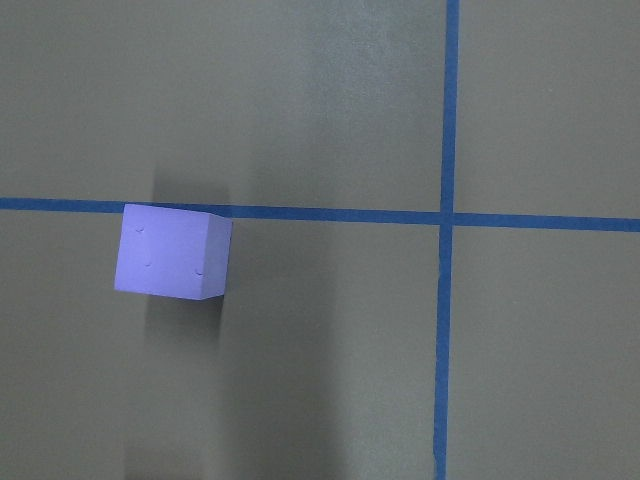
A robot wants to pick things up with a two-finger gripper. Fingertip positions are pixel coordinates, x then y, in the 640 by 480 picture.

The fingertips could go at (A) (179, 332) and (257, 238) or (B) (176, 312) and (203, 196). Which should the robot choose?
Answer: B

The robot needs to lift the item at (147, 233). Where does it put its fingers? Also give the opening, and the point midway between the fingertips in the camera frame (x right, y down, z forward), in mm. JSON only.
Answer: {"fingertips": [[142, 301], [216, 206]], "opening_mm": 90, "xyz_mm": [-105, 12, 346]}

